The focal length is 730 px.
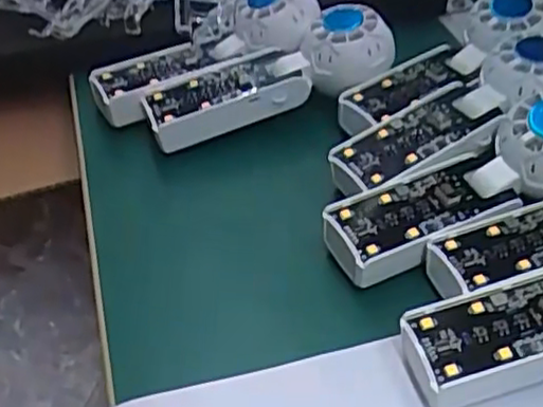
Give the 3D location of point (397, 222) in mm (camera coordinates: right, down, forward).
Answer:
(68, 10, 388)

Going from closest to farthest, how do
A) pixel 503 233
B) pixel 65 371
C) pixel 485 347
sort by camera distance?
pixel 485 347 < pixel 503 233 < pixel 65 371

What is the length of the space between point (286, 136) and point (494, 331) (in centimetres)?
21.0

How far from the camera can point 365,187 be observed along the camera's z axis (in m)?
0.41

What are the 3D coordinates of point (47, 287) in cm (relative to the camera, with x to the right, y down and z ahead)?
(-23.8, 8.9, 77.5)

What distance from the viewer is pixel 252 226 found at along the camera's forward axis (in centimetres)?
50.1

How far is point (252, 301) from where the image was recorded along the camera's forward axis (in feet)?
1.77

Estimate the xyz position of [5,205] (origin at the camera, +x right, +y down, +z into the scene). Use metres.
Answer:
(-0.272, 0.002, 0.752)

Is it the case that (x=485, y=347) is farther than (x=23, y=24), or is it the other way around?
(x=23, y=24)

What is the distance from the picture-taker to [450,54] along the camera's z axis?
1.697ft

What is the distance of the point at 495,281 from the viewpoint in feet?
1.15

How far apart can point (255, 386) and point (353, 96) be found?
0.689 feet

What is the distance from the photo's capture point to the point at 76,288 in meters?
0.78

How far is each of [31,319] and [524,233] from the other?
1.891 ft

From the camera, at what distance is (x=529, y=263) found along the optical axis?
0.36 metres

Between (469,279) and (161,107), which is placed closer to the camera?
(469,279)

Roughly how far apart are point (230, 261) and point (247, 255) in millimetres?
21

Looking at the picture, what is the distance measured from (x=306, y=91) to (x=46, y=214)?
388mm

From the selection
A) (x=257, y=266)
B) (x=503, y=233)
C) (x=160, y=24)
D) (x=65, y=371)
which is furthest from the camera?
(x=65, y=371)

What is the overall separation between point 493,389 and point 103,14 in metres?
0.43

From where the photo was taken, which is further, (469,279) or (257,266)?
(257,266)

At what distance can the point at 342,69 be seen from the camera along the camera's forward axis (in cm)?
48.1

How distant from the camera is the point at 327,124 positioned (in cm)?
48.4
